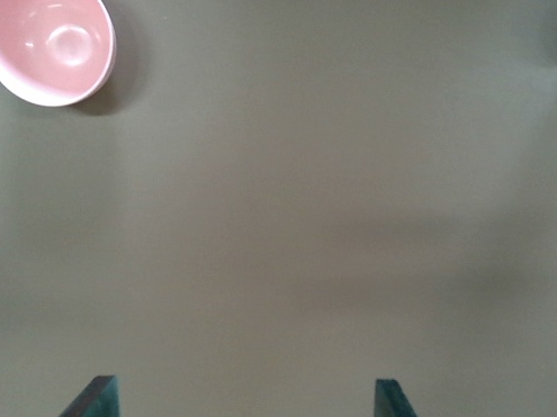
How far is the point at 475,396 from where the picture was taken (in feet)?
1.87

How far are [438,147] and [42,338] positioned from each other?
1.834 ft

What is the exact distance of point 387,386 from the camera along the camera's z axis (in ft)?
0.46

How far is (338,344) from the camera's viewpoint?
558 mm

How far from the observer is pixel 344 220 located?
534 millimetres

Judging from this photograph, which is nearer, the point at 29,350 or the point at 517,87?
the point at 517,87

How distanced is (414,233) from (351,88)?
191mm

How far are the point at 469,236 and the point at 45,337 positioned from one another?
56.1 centimetres

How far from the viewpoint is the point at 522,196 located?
0.53 meters

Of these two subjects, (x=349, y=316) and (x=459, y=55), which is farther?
(x=349, y=316)

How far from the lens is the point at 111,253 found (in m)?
0.54

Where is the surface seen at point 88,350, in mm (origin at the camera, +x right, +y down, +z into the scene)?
(-251, 187, 563)

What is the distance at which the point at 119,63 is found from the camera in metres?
0.51

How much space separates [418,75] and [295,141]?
16.0 cm

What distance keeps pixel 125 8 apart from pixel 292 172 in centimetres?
26.5

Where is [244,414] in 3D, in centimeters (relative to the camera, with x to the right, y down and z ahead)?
(-4.6, 27.9, 57.5)

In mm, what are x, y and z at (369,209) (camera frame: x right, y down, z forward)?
(111, 2, 532)

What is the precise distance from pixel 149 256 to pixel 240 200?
136 mm

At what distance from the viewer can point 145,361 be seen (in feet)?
1.85

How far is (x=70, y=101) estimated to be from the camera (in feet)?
1.51

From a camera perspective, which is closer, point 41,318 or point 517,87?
point 517,87
